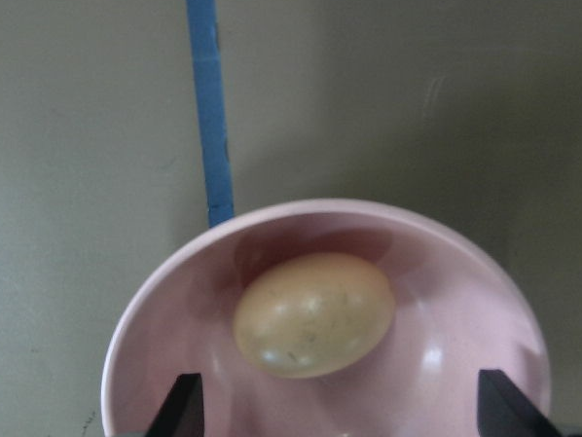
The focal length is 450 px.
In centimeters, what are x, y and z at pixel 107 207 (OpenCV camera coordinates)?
(-7.1, -0.4, 17.7)

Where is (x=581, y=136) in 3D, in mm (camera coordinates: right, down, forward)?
(112, -31, 169)

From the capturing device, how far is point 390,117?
168 millimetres

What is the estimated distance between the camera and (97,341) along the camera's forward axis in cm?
19.3

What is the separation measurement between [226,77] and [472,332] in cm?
12.7

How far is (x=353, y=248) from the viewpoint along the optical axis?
164 millimetres

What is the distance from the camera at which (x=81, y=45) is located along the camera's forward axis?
16.4 cm

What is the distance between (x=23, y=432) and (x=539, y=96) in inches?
10.25

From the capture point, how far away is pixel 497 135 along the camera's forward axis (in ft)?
0.56

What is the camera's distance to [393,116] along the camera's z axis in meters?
0.17

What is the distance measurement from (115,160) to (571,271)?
0.19 meters

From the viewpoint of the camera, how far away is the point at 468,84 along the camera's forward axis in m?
0.17

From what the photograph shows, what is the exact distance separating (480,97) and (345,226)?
0.234ft

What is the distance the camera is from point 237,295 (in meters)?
0.17

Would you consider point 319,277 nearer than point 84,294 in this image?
Yes

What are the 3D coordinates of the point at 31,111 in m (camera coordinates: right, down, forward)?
(-0.097, -0.040, 0.170)

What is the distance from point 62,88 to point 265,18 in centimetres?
7.9

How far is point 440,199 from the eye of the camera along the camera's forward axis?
0.18 meters

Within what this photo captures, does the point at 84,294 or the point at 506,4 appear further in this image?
the point at 84,294

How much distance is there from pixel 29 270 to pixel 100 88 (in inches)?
3.15
